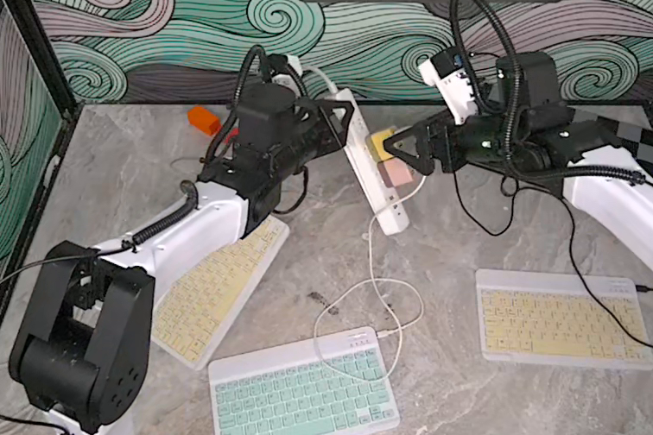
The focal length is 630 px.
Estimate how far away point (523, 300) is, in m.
0.960
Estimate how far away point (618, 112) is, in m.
1.234
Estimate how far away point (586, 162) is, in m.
0.616
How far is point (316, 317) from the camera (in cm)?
94.2
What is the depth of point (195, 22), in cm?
115.3
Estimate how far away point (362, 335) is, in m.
0.928
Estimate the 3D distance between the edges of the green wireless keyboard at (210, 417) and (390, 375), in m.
0.254
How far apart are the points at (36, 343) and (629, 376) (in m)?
0.781
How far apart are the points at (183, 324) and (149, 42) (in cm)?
52.6
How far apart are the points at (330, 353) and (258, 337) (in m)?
0.111
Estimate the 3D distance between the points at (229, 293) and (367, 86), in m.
0.536
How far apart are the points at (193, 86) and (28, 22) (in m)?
0.306
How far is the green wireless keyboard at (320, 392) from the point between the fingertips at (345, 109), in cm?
40.0
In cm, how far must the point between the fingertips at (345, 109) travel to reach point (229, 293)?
32.2
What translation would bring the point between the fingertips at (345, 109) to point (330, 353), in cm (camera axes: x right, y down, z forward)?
-2.2, 35.4, 0.9
